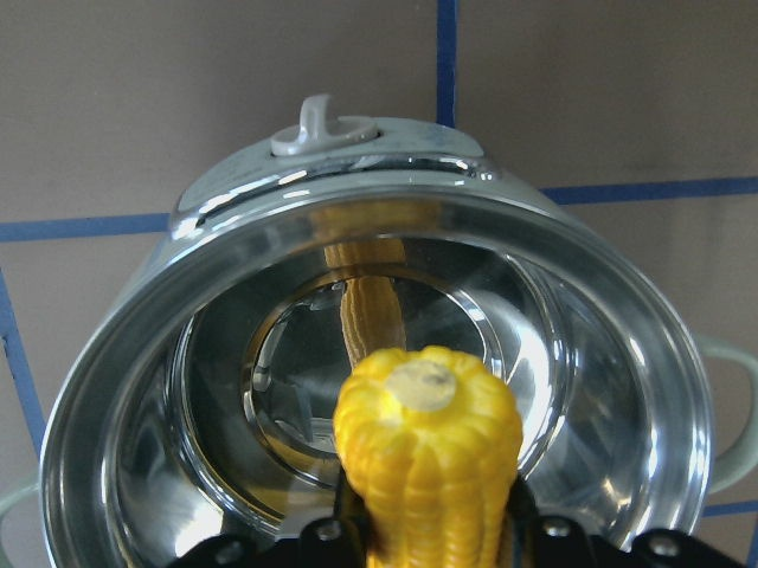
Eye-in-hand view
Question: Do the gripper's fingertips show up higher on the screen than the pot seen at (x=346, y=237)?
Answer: No

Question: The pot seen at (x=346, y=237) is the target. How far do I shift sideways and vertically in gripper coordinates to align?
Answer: Left: 0.02 m, up: 0.07 m

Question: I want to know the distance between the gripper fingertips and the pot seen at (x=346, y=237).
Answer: Approx. 0.08 m

